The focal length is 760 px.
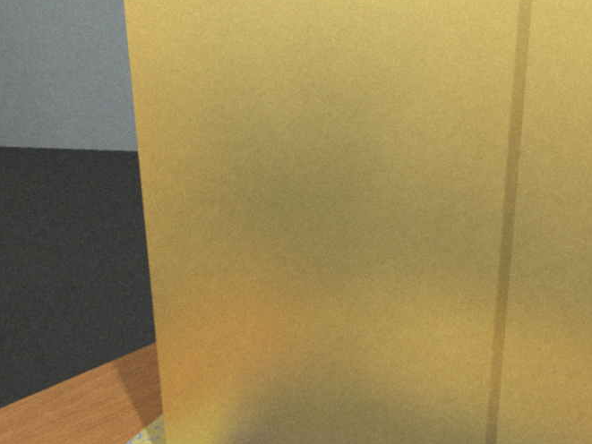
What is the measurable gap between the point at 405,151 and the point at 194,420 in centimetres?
27.6

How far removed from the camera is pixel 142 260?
2579 mm

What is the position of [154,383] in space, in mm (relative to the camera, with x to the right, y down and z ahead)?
(-131, 150, 707)

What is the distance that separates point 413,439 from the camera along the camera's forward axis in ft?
1.335

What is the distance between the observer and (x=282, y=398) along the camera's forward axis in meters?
0.467

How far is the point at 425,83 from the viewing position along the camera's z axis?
1.120ft

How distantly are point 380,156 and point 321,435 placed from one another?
18.3 centimetres

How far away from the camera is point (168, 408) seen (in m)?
0.553

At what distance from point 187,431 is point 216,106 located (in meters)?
0.245

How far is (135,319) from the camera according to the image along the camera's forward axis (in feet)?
7.139

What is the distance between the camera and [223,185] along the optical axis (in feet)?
1.469

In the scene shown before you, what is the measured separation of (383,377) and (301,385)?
0.064 m

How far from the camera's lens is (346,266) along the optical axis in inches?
15.87

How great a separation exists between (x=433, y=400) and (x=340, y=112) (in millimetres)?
156

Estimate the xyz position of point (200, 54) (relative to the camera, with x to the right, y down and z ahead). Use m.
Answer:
(-0.054, -0.095, 0.430)

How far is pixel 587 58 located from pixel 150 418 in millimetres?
496

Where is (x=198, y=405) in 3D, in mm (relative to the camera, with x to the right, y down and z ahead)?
(-68, 127, 527)

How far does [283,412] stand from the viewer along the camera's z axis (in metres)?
0.470
